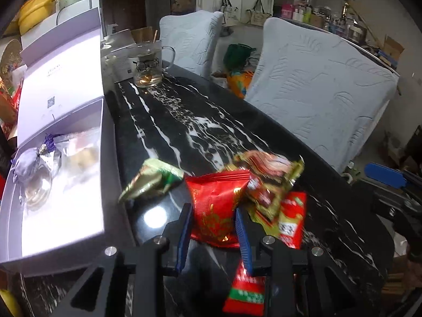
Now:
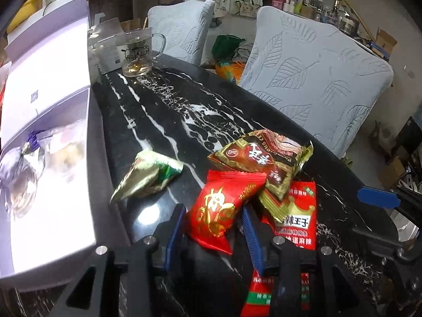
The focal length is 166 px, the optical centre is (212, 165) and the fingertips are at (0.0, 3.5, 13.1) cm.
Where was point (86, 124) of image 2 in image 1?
[100, 132]
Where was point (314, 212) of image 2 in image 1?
[302, 221]
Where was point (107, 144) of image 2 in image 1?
[118, 151]
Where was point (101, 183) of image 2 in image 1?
[111, 185]
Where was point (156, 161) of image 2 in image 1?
[160, 168]
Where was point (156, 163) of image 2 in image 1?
[160, 170]
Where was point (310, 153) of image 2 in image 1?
[301, 167]
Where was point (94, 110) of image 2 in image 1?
[107, 119]
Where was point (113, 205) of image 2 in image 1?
[121, 204]
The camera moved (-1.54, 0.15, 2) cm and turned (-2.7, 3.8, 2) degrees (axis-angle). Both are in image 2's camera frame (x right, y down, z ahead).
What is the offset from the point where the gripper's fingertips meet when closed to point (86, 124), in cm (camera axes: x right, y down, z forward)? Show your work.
Same point in image 1: (100, 132)
Lens distortion: too large to triangulate
Depth by eye: about 12.3 cm
Right of the camera: about -12.2 cm
Down from the camera: about -4.0 cm
Offset = (right, down, depth) - fingertips = (-12.2, -4.0, 12.3) - (0.0, 3.5, 13.1) = (-12.2, -7.5, -0.8) cm
Between the fingers? no
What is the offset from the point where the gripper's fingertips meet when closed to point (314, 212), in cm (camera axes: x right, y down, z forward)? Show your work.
Same point in image 1: (302, 221)
Lens distortion: too large to triangulate
Depth by eye: about 13.3 cm
Right of the camera: about 9.9 cm
Down from the camera: about 4.5 cm
Offset = (right, down, depth) - fingertips = (9.9, 4.5, 13.3) - (0.0, 3.5, 13.1) = (9.9, 1.0, 0.2) cm
Between the fingers? no
